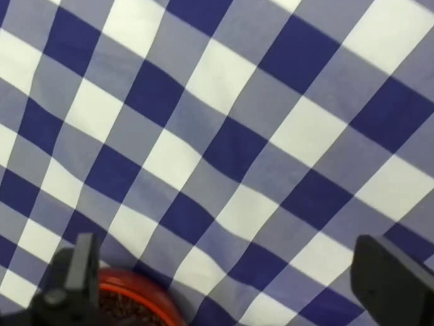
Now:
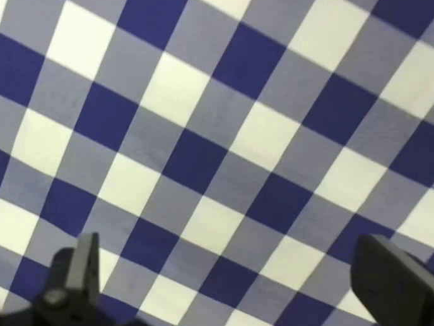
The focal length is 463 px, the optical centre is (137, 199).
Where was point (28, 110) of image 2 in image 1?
[211, 41]
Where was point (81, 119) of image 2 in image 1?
[267, 56]
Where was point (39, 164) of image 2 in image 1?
[213, 100]
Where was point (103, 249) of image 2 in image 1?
[263, 197]
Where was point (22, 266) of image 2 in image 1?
[176, 201]
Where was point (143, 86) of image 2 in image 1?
[351, 22]
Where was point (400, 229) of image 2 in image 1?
out of view
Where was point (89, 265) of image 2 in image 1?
on the gripper
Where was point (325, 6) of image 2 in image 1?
out of view
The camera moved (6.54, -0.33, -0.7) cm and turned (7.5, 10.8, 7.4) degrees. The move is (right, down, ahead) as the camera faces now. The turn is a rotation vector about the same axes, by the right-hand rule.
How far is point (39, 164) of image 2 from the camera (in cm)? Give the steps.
In image 1: (213, 100)
Lens distortion: small
Corrected for the turn = (213, 100) rotated by (-7.5, -10.8, -7.4) degrees = (115, 160)
Disparity in x = 115 - 39 = 76 px
Pixels from centre = 115 - 137 = -22 px
Depth = (focal length * move right - pixels from centre * move ahead) / disparity = (463 * 6.54 - (-22) * (-0.7)) / 76 = (3028.02 - 15.4) / 76 = 3012.62 / 76 = 39.6 cm
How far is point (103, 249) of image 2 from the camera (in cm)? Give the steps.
In image 1: (263, 197)
Lens distortion: small
Corrected for the turn = (263, 197) rotated by (-7.5, -10.8, -7.4) degrees = (176, 247)
Disparity in x = 176 - 103 = 73 px
Pixels from centre = 176 - 137 = 39 px
Depth = (focal length * move right - pixels from centre * move ahead) / disparity = (463 * 6.54 - 39 * (-0.7)) / 73 = (3028.02 - (-27.3)) / 73 = 3055.32 / 73 = 41.9 cm
